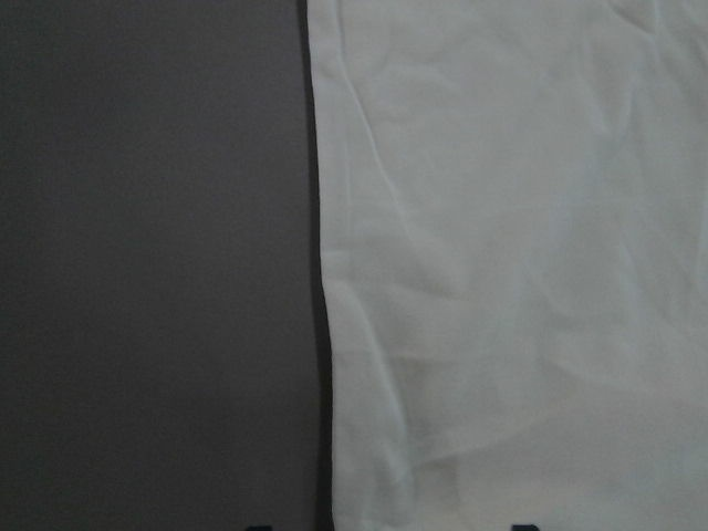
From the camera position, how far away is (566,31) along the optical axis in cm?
18.1

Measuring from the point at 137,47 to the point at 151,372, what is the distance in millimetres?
102

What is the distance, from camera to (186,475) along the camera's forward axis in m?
0.159

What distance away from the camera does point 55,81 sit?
158 millimetres

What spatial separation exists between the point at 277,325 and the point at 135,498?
67 millimetres

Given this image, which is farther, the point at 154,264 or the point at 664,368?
the point at 664,368

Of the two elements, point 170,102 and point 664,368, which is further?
point 664,368

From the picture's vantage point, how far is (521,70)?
17.7 cm

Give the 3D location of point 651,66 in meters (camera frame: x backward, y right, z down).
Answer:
(-0.184, 0.106, -0.072)

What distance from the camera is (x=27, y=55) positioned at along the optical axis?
0.514 ft

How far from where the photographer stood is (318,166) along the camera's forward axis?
170 millimetres

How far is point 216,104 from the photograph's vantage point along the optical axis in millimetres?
165

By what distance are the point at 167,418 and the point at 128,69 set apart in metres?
0.110

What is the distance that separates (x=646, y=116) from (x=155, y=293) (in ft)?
0.584

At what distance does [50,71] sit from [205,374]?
10.5 cm

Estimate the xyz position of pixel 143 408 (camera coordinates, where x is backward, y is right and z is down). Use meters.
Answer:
(-0.158, -0.065, 0.043)

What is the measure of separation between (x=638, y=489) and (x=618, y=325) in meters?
0.059

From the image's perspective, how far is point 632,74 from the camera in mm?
182

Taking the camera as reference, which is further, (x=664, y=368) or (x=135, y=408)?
(x=664, y=368)

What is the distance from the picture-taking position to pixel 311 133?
0.170m

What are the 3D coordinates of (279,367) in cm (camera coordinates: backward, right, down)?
(-16.5, -2.4, 3.2)
